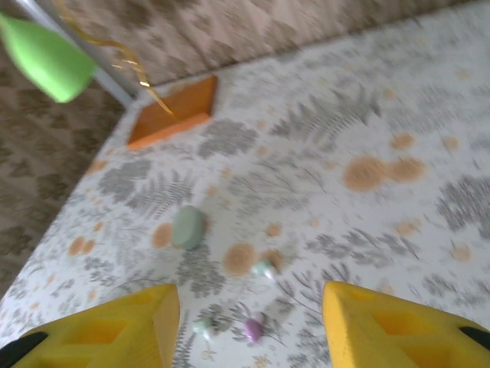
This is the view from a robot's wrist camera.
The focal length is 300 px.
Say which is more distant from the camera: the pale green oval case seen at (187, 227) or the pink-purple earbud seen at (253, 330). pale green oval case
How far from the pink-purple earbud seen at (253, 330) is the pale green oval case seen at (187, 227) in centimetres? Just the number. 16
is the pale green oval case seen at (187, 227) thinner than 2 cm across
Write 1 for yes and 0 for no. 0
